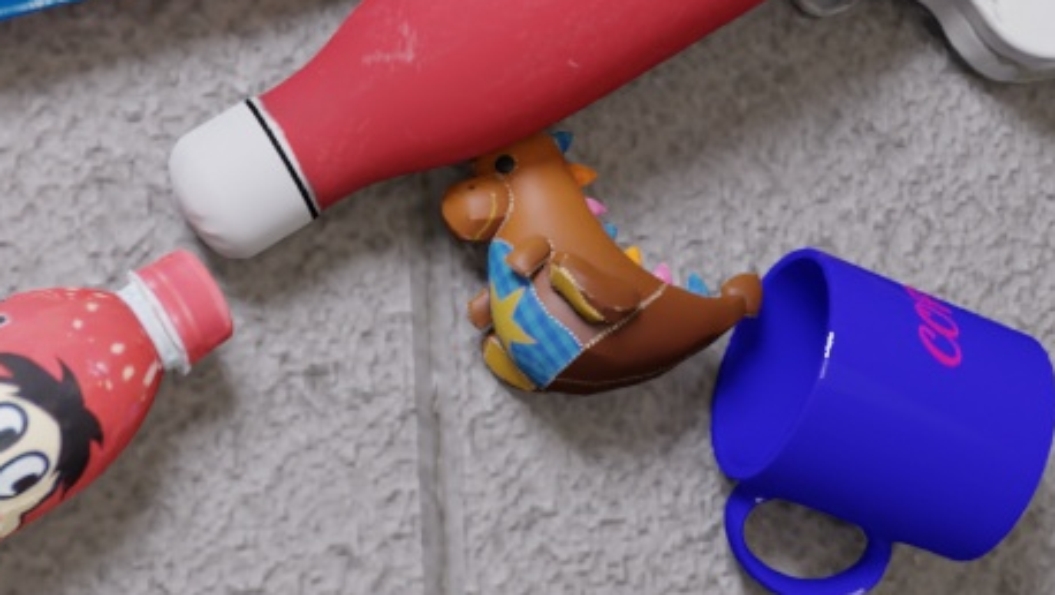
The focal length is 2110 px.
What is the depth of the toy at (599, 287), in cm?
69.2
